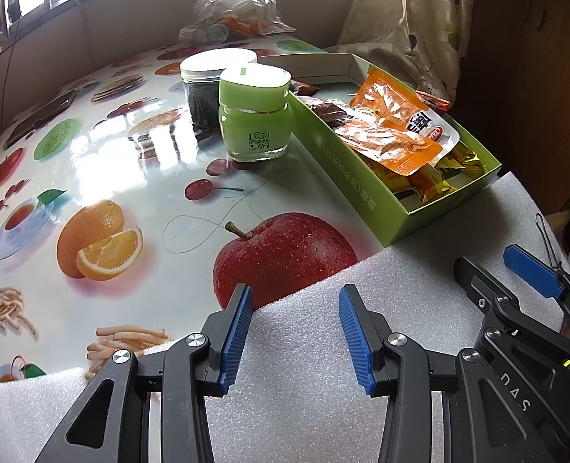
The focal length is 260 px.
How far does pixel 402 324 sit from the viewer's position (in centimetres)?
11.8

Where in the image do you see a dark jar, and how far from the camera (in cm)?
(202, 90), 18.3 cm

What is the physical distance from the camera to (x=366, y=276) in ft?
0.439

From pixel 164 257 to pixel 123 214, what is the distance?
53mm

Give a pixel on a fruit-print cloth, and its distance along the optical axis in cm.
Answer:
(101, 181), 17.5 cm

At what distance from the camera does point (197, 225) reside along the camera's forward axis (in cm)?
15.5

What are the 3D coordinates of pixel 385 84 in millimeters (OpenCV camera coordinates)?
(97, -143, 206)

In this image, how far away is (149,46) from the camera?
42.6cm

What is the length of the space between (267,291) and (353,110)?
174 mm

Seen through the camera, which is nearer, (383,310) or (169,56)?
(383,310)

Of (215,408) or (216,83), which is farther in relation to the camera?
(216,83)

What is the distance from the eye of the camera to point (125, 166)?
0.185 metres

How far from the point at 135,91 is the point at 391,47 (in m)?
0.622

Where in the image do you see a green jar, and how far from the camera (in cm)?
[254, 115], 15.4 cm

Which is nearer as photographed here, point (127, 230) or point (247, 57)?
point (127, 230)

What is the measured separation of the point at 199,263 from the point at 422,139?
172 mm

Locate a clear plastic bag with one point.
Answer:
[233,3]

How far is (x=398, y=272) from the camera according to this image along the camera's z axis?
0.444ft

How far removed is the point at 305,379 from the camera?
10.3 centimetres

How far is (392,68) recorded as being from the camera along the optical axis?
52.9 centimetres

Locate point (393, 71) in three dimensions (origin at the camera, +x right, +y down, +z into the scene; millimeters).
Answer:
(283, -424, 534)
